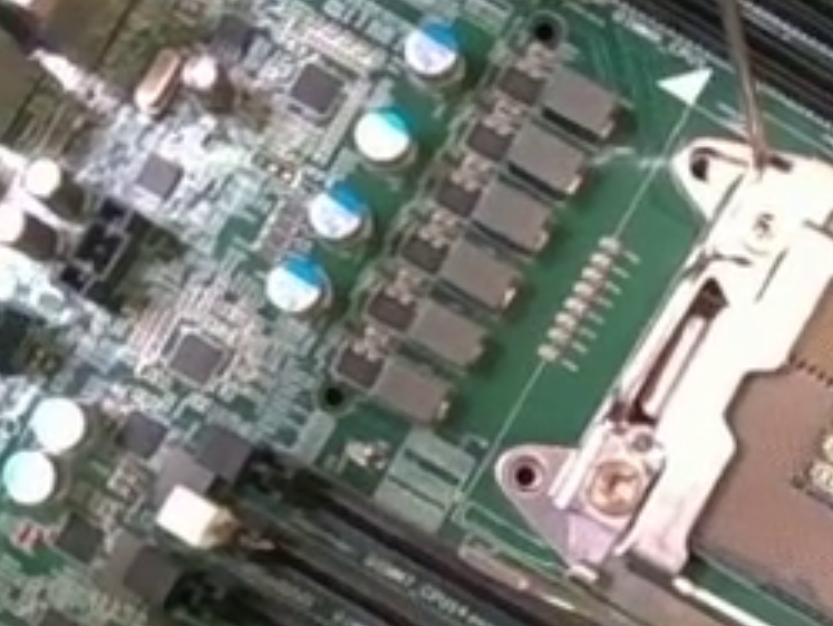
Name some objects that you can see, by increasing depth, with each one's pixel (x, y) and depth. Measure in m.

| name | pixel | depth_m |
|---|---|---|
| blue-topped capacitor | [299, 286] | 0.199 |
| blue-topped capacitor | [383, 138] | 0.199 |
| blue-topped capacitor | [339, 215] | 0.199 |
| blue-topped capacitor | [433, 58] | 0.199 |

